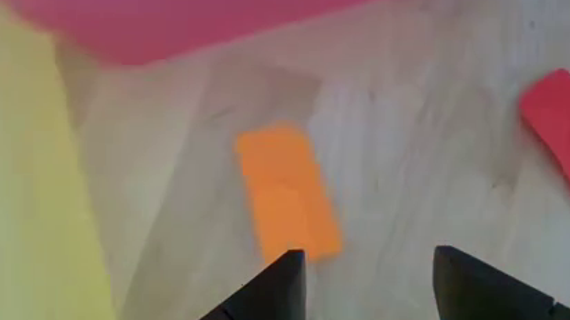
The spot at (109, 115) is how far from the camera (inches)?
roughly 8.0 inches
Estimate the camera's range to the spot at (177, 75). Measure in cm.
roughly 20.5 centimetres
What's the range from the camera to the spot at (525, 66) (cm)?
roughly 19.4 centimetres
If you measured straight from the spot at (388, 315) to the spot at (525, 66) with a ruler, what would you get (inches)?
roughly 4.9 inches
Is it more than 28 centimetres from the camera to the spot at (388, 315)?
no
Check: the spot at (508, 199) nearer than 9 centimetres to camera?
no
